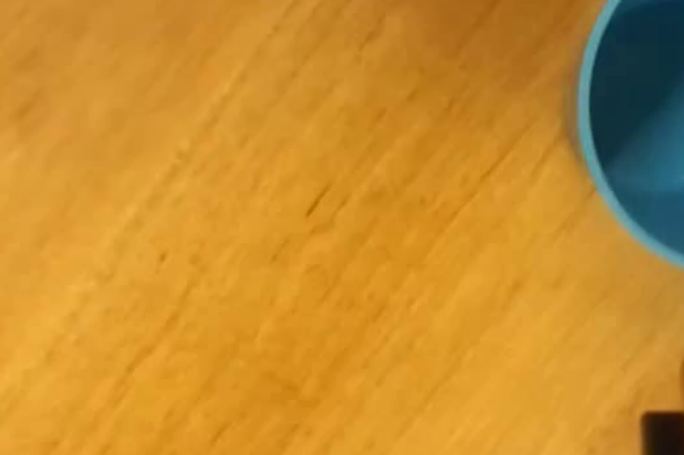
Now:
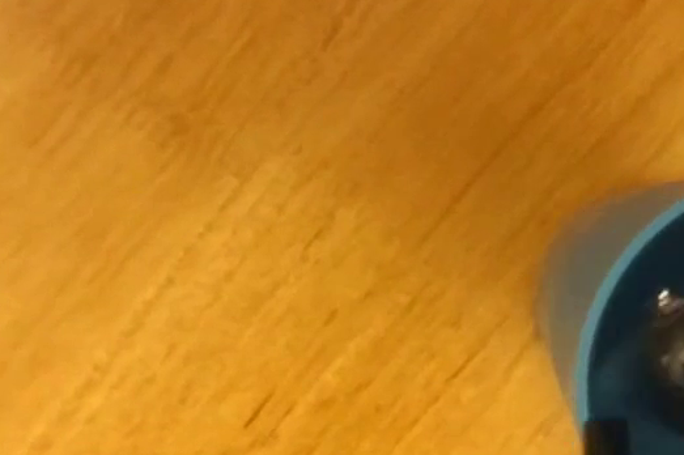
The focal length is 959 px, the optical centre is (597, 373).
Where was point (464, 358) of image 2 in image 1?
[498, 157]
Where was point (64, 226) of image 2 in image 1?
[154, 26]
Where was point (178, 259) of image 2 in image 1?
[250, 58]
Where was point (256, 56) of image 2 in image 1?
out of view
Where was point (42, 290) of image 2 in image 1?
[135, 84]
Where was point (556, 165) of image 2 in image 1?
out of view
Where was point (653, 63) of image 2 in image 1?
out of view
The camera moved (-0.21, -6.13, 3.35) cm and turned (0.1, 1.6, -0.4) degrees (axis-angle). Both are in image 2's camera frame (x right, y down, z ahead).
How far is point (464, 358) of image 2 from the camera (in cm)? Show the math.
Same point in image 1: (498, 157)
Lens distortion: small
Corrected for the turn = (498, 157) rotated by (-0.1, -1.6, 0.4) degrees = (472, 157)
Shift in y = 157 - 358 = -201 px
Pixels from centre = 157 - 373 = -216 px
Depth = (focal length * move down - pixels from centre * move ahead) / shift = (959 * (-6.13) - (-216) * 3.35) / (-201) = (-5878.67 - (-723.6)) / (-201) = -5155.07 / (-201) = 25.6 cm
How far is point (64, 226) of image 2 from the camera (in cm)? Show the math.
Same point in image 1: (154, 26)
Lens distortion: small
Corrected for the turn = (154, 26) rotated by (-0.1, -1.6, 0.4) degrees = (124, 20)
Shift in y = 20 - 226 = -206 px
Pixels from centre = 20 - 373 = -353 px
Depth = (focal length * move down - pixels from centre * move ahead) / shift = (959 * (-6.13) - (-353) * 3.35) / (-206) = (-5878.67 - (-1182.55)) / (-206) = -4696.12 / (-206) = 22.8 cm
